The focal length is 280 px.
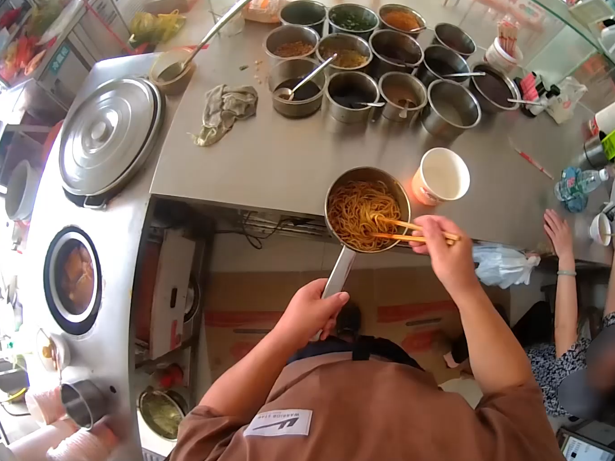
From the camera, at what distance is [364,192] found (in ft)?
1.822

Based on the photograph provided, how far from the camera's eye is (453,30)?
63.8 centimetres

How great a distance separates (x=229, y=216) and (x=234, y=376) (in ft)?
2.883

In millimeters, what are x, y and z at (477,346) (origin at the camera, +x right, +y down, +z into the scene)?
(243, 172, 324)

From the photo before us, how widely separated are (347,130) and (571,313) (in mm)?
881

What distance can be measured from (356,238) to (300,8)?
0.704m

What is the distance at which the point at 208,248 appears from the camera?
1336mm

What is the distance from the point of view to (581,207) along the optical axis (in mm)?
592

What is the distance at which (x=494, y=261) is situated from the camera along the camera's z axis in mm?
739

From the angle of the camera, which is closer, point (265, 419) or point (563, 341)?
point (265, 419)

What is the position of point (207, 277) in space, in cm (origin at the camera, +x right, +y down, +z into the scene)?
(-51.6, 24.0, 135.8)

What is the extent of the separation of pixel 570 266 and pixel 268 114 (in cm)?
99.9

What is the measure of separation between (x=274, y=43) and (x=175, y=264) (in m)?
0.802

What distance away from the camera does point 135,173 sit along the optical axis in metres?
0.670

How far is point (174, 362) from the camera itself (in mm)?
1196

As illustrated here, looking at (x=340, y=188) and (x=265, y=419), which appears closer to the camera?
(x=265, y=419)

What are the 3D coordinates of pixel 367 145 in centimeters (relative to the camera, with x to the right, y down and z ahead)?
(17.4, -25.0, 78.2)

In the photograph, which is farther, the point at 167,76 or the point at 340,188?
the point at 167,76

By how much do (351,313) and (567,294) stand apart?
0.912 m

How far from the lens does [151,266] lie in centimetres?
89.2

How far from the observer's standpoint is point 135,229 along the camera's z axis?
2.178 ft
